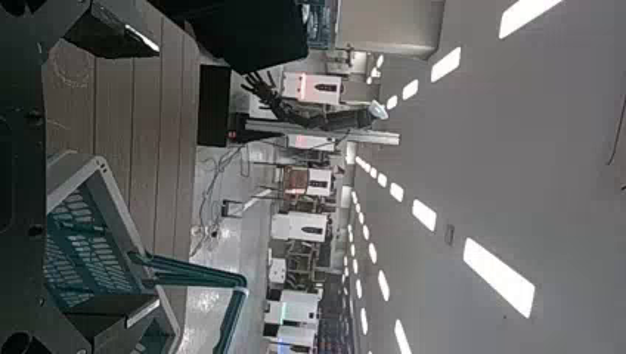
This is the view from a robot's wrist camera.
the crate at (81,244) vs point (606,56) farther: Point (606,56)
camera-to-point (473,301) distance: 310 centimetres
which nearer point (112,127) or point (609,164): Point (112,127)
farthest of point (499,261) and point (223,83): Point (499,261)
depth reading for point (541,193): 239 centimetres
